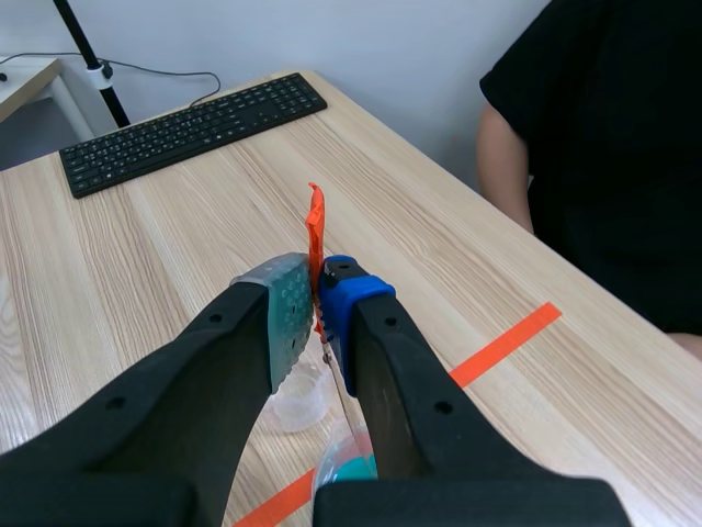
Q: the depth at point (15, 224), in mm?
A: 588
Q: How far is point (404, 273) from where the picture was taken, in mm?
A: 512
Q: Please report the distance between the lens and point (454, 144). In mm, please.
A: 940
Q: Work out how far point (111, 414) is from point (117, 238). In mm, please.
A: 578
Q: Roughly how far is point (454, 144) from point (453, 52) in the actual scene, in mm?
A: 202
Q: Which lies at a shorter distance from the camera: point (453, 52) or point (117, 238)?
A: point (117, 238)
Q: So how far away from us is point (111, 414) in this picture, in mm?
A: 61
Q: What's the camera's distance to point (429, 429), in mm?
A: 62
